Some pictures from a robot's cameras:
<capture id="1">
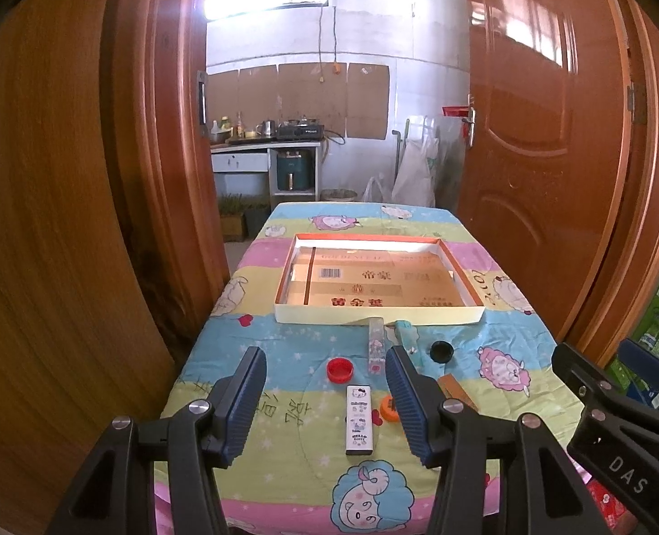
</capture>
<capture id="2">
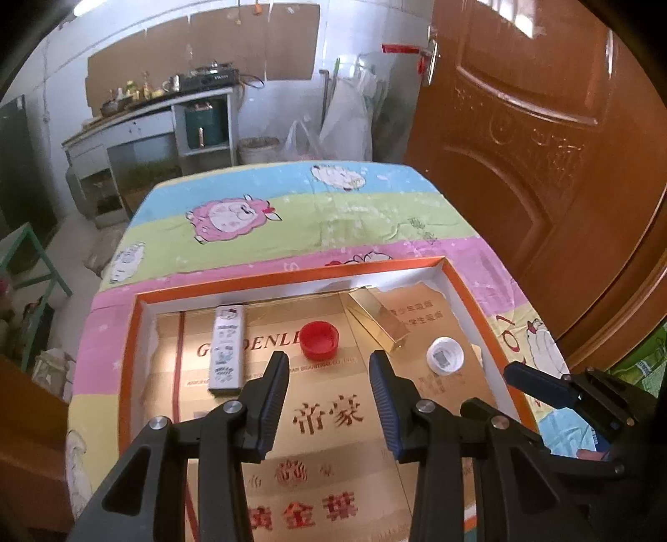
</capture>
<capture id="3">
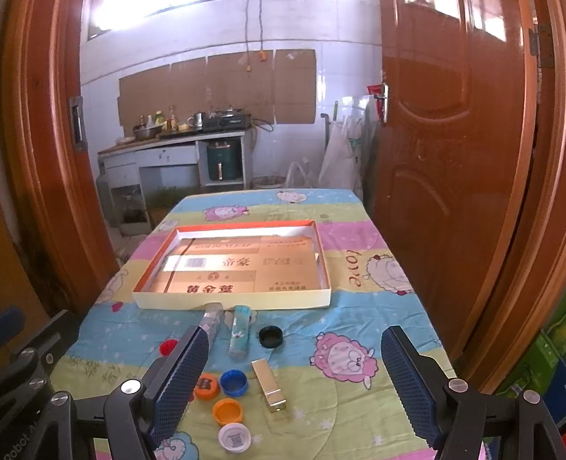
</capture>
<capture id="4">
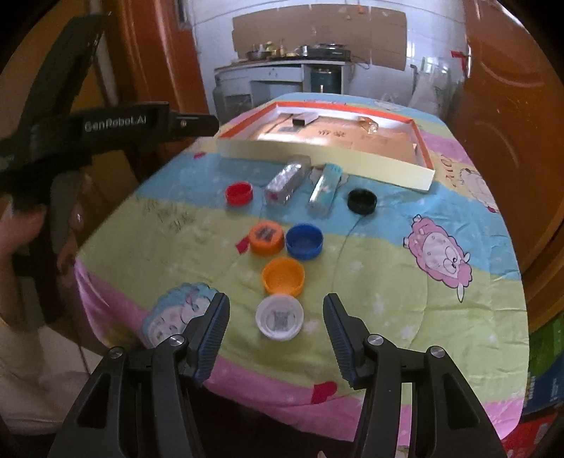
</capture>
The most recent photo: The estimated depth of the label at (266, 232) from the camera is 7 inches.
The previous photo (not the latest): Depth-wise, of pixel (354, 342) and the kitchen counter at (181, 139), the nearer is pixel (354, 342).
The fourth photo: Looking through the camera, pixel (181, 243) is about 8 inches away.
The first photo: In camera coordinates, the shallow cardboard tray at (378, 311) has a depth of 14 inches.
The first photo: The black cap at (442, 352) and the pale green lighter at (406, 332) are 2 inches apart.
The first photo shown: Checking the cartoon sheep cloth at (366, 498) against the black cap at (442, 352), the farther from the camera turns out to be the black cap.
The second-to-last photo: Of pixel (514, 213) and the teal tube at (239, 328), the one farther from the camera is pixel (514, 213).
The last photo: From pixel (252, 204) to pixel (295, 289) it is 4 inches.
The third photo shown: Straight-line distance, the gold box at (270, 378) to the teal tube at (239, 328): 4 inches.
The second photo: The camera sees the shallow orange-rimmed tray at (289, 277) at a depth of 8 inches.
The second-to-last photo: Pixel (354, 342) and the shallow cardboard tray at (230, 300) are 7 inches apart.
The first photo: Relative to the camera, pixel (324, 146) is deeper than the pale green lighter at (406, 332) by 68 inches.
